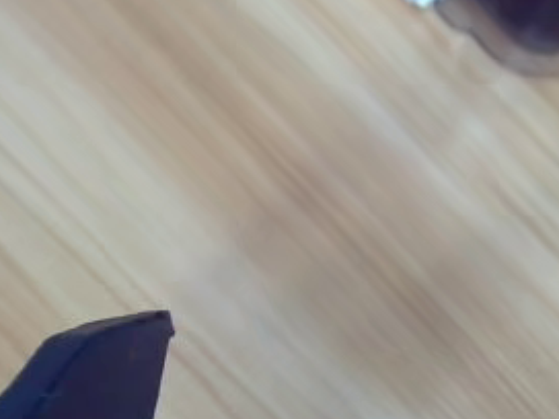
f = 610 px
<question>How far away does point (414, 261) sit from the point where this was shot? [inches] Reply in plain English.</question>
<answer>10.2 inches.</answer>
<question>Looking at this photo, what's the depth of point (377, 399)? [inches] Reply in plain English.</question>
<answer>Point (377, 399) sits about 9.6 inches away.</answer>
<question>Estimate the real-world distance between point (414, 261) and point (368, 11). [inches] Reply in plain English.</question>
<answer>Roughly 4.5 inches.</answer>
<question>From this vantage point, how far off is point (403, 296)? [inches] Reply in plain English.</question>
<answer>Around 10.0 inches.</answer>
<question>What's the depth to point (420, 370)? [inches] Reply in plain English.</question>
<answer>The camera is 9.7 inches from point (420, 370).</answer>
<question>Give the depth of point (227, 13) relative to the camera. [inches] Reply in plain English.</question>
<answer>About 11.6 inches.</answer>
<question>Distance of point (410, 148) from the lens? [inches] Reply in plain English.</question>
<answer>I'd estimate 10.7 inches.</answer>
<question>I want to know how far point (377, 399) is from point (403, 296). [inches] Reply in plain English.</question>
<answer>It's about 1.8 inches.</answer>
